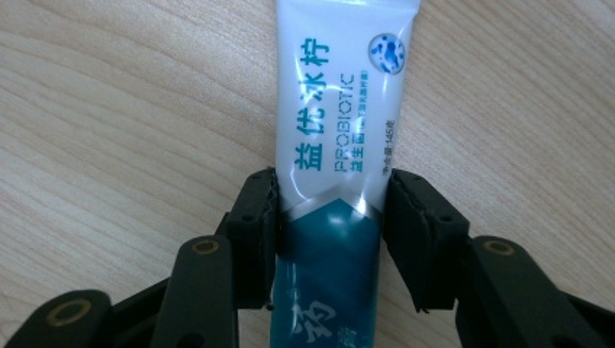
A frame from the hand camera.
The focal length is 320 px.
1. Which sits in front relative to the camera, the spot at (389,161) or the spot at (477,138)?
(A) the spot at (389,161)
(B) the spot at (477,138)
(A) the spot at (389,161)
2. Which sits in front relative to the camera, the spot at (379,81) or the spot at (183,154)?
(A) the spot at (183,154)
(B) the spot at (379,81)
(B) the spot at (379,81)
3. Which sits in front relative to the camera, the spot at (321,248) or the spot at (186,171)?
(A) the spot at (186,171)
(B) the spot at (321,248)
(B) the spot at (321,248)
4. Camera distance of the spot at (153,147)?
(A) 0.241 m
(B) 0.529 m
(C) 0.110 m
(C) 0.110 m
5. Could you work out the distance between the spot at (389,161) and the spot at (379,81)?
0.021 m
